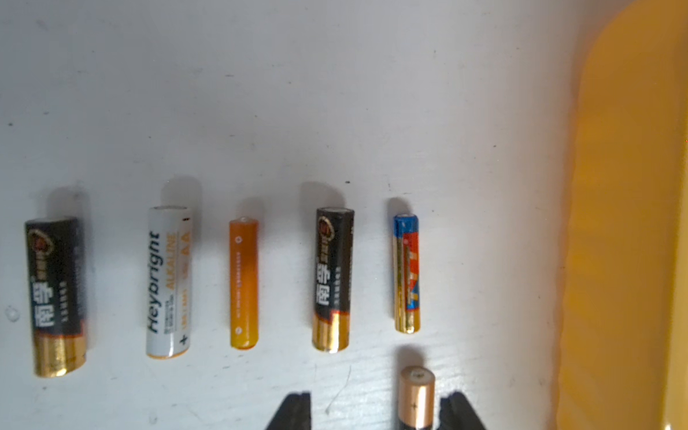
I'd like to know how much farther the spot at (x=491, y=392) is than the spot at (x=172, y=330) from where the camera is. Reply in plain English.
Around 2.4 centimeters deeper.
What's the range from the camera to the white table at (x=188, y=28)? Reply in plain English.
I'd say 14.1 centimeters.
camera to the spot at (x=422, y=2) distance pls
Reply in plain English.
Approximately 14.3 centimeters.
